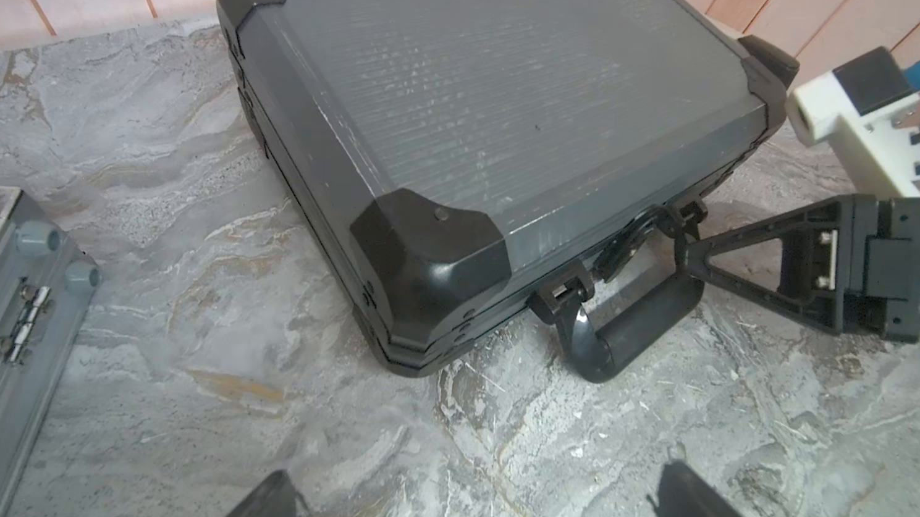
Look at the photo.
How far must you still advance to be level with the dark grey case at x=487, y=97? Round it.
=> 15 centimetres forward.
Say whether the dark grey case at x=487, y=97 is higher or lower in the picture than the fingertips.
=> Higher.
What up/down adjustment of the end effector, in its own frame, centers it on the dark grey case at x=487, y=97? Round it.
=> 6 centimetres up.
